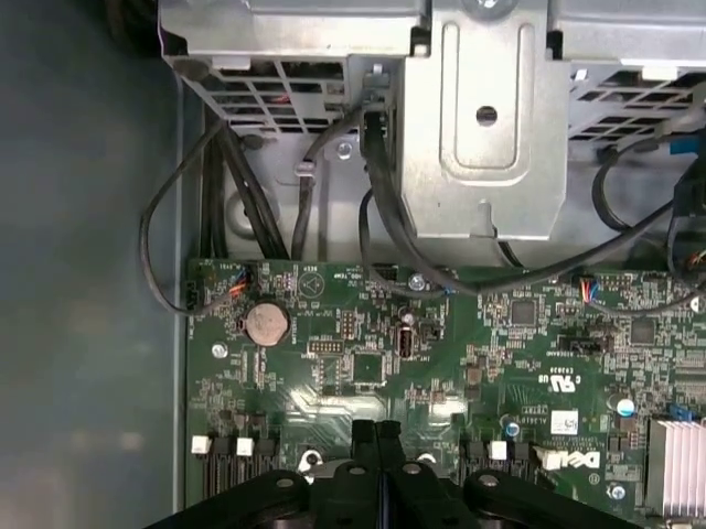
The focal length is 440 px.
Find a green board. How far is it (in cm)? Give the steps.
Pixel: (527, 357)
Endpoints: (187, 336), (665, 411)
Span in the image = √((665 - 187)² + (411 - 336)²) = 484 px
Actual span ≈ 23.4 cm
Depth = focal length × actual span / span in the image = 440 × 23.4 / 484 = 21.3 cm
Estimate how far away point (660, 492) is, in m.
0.20
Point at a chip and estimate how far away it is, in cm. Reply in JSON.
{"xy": [523, 313], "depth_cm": 21.0}
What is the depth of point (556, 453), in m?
0.19
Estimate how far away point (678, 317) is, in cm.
20.8
